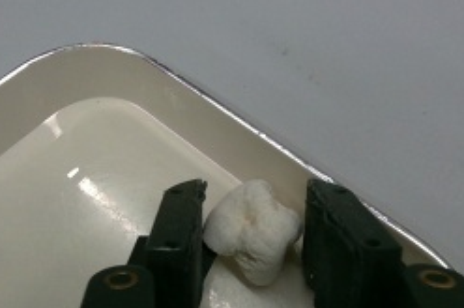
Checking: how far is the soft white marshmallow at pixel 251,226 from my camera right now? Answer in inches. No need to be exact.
4 in.
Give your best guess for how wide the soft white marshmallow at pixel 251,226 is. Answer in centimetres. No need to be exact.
2 cm.
